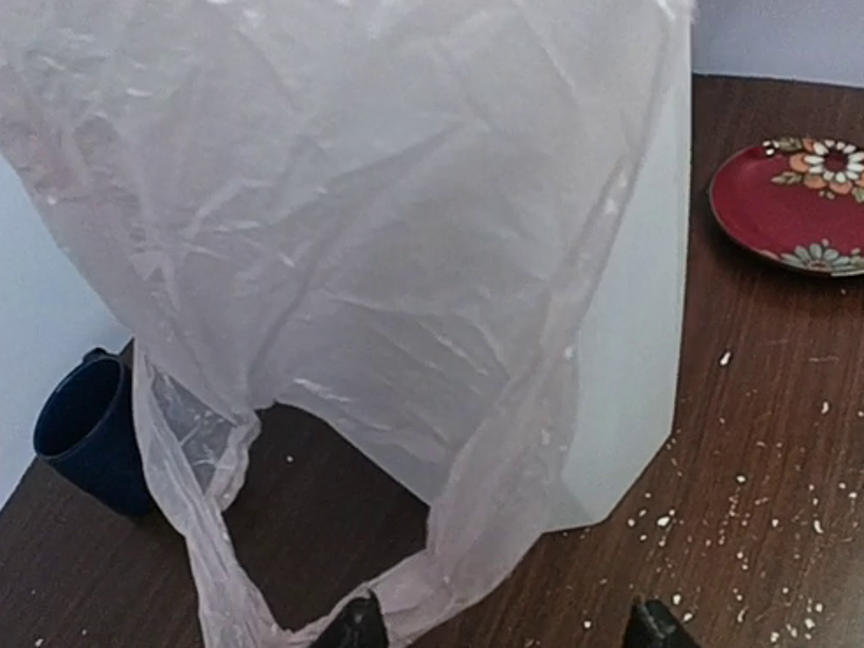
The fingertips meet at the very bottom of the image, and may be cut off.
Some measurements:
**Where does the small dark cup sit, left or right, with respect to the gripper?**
left

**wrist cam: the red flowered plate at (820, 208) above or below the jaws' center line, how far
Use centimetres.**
up: 0.9cm

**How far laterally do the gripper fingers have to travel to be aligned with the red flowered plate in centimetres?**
right: 22.3cm

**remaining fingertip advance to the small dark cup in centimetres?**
around 18.2cm

